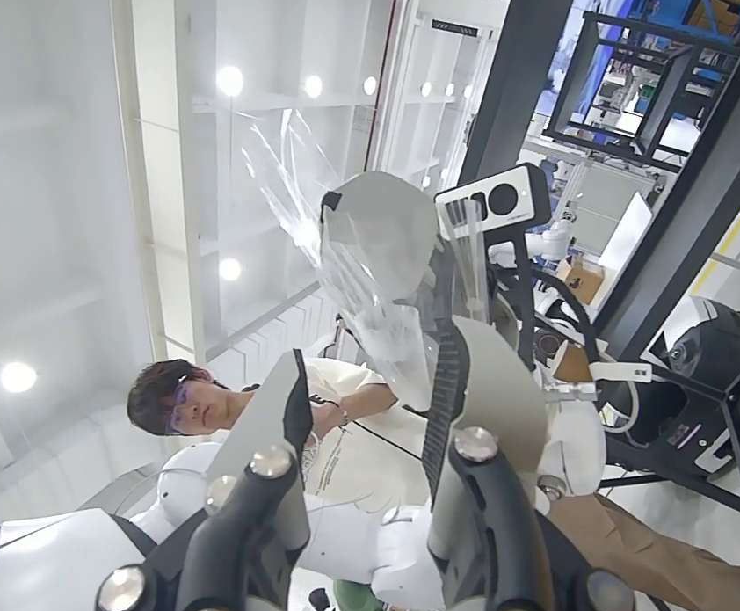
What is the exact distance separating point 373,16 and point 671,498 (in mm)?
6268

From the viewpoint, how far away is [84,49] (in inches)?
125.22

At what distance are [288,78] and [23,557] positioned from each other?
18.082ft

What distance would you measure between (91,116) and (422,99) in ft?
13.025

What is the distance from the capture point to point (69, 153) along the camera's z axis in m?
3.290

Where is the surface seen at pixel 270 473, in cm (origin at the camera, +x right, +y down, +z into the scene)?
(-2.0, 3.5, 8.5)

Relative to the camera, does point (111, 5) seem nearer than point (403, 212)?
No

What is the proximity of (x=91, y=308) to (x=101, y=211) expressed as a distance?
0.853 meters

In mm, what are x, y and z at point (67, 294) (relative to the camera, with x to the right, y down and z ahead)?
(-2529, -66, 3598)

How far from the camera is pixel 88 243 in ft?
11.886

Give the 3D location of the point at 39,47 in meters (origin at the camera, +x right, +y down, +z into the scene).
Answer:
(-2.260, -1.762, 2.927)

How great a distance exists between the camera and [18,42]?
2806 mm

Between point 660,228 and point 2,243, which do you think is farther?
point 2,243

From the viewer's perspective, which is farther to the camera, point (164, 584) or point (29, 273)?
point (29, 273)

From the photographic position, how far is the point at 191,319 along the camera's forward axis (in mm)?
4299

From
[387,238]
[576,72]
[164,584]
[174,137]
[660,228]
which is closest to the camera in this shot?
[164,584]

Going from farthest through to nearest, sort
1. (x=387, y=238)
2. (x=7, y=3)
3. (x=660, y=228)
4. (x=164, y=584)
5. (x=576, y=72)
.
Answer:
(x=7, y=3) → (x=576, y=72) → (x=660, y=228) → (x=387, y=238) → (x=164, y=584)

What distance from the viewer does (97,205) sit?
141.77 inches

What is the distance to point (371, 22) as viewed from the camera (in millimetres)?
5701

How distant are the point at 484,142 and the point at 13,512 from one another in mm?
4432

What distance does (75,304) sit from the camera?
11.947 ft

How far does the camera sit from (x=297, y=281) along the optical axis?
20.139 feet

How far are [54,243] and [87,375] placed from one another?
1.284 m
